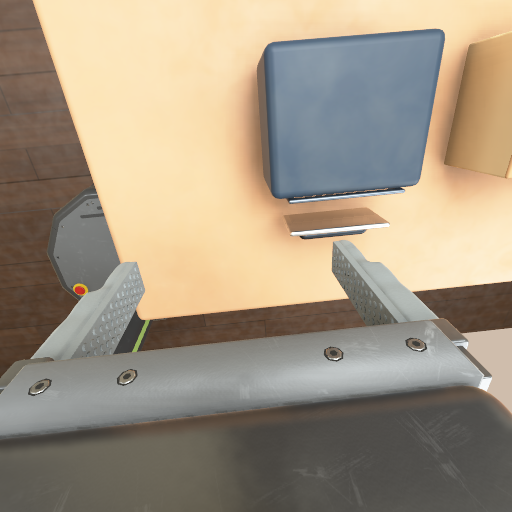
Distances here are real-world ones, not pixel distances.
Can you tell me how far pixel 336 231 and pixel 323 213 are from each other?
0.156 feet

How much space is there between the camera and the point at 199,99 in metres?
0.295

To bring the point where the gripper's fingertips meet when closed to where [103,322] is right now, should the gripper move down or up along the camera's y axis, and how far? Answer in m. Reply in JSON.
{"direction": "down", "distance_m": 0.022}

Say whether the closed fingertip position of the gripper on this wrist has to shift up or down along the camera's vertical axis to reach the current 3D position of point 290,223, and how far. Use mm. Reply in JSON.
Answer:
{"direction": "up", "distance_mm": 42}

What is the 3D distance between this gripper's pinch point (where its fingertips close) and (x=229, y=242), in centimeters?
20.9

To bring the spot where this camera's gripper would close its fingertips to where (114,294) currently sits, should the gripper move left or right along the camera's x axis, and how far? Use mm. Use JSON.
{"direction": "left", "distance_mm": 54}

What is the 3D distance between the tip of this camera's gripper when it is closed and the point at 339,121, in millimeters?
156

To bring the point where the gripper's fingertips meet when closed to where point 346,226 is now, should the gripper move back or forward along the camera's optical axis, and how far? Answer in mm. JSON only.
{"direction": "forward", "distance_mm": 125}

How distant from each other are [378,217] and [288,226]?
9.8 centimetres

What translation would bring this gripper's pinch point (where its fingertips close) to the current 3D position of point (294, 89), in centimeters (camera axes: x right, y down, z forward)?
(4.1, -13.5, 5.5)

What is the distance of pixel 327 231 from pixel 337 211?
57 mm

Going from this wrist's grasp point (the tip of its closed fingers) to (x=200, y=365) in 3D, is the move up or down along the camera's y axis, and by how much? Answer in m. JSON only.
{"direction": "down", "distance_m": 0.021}

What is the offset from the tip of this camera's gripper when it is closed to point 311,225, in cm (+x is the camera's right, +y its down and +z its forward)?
(7.0, -3.8, 13.5)

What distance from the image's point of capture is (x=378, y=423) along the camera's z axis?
0.052 m

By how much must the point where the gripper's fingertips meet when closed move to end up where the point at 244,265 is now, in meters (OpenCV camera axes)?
(-0.005, 0.007, 0.222)

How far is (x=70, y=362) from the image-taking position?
0.074 m

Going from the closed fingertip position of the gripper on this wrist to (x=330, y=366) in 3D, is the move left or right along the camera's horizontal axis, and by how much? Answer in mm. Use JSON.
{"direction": "right", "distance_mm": 28}

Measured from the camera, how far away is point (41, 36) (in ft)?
2.847

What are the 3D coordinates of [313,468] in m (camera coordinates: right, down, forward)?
(0.010, 0.035, 0.047)

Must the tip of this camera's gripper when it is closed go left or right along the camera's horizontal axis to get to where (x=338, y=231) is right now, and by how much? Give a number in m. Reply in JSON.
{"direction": "right", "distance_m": 0.095}
